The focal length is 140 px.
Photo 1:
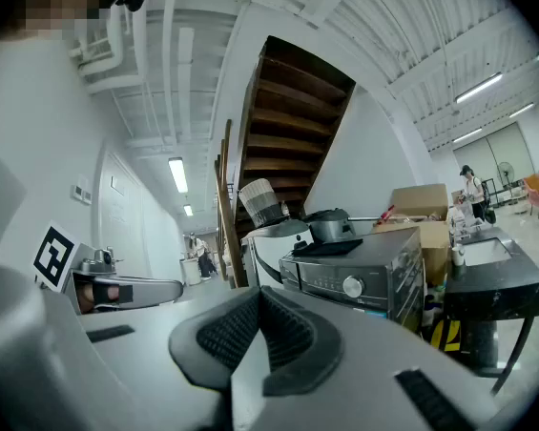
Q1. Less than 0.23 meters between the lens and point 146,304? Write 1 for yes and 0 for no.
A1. 1

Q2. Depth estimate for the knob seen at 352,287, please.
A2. about 0.38 meters

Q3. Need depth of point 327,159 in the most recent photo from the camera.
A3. about 1.93 meters

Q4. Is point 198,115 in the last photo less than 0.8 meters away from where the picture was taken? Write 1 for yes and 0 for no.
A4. 0

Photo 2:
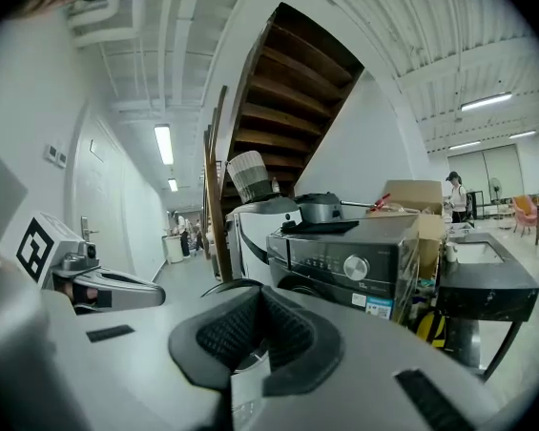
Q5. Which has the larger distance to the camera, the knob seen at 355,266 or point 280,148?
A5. point 280,148

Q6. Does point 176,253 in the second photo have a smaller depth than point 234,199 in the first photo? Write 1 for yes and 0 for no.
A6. 0

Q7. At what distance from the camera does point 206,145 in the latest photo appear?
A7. about 1.88 meters

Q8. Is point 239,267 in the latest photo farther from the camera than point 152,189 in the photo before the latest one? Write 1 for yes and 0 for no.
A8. 0

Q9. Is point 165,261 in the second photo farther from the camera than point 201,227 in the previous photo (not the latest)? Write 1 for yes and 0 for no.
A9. 0

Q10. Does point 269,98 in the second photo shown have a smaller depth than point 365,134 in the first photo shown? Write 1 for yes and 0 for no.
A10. 1

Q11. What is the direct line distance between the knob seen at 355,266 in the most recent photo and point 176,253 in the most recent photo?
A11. about 4.45 meters

